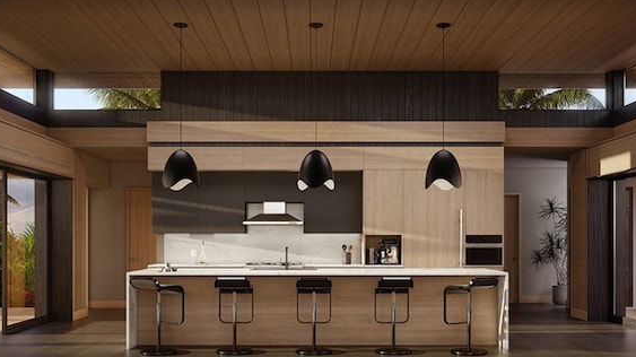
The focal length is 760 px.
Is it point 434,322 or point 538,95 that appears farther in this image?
point 538,95

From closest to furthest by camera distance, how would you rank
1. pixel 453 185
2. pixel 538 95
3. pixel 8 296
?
pixel 453 185, pixel 8 296, pixel 538 95

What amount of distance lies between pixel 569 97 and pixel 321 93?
3.68 metres

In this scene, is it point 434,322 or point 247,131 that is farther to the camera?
point 247,131

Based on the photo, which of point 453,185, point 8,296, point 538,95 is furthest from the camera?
point 538,95

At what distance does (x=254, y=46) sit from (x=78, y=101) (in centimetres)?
328

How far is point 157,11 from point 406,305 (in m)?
4.13

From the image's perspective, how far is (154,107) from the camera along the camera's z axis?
11.3 meters

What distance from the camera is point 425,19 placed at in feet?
26.1

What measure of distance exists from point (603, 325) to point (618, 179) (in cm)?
207

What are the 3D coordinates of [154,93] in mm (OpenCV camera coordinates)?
(-2542, -1324, 11780)

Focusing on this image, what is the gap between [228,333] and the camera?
27.6 ft

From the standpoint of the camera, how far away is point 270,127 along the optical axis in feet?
34.1

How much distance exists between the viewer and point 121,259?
12.6 meters

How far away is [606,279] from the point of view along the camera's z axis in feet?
36.0

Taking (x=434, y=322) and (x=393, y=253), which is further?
(x=393, y=253)

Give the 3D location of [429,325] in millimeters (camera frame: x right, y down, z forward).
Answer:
(1252, 1651, 8510)

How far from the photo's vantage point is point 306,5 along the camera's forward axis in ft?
24.4

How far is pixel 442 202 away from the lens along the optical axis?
10.4 metres

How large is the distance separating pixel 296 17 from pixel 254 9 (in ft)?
1.65

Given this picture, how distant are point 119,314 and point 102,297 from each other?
48.8 inches

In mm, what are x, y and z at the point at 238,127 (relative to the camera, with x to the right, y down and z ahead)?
(-1082, -704, 10395)

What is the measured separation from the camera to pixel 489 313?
8.54 m
